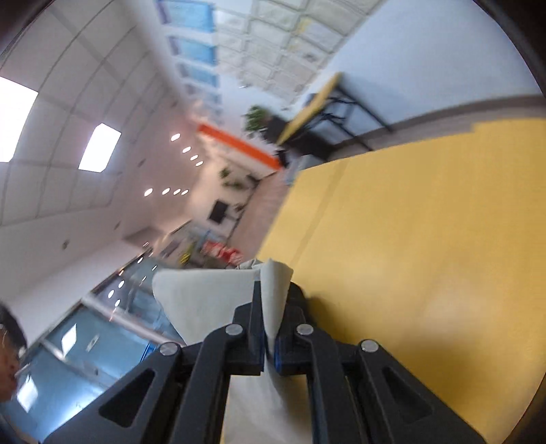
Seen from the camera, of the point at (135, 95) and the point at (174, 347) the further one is the point at (135, 95).
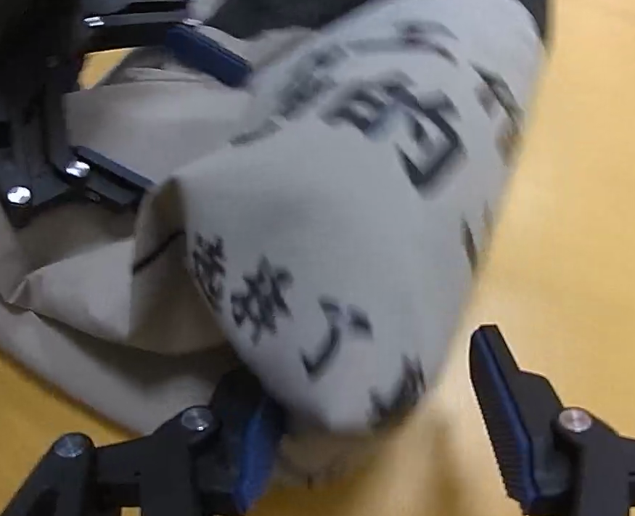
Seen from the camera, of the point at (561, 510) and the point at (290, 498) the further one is the point at (290, 498).
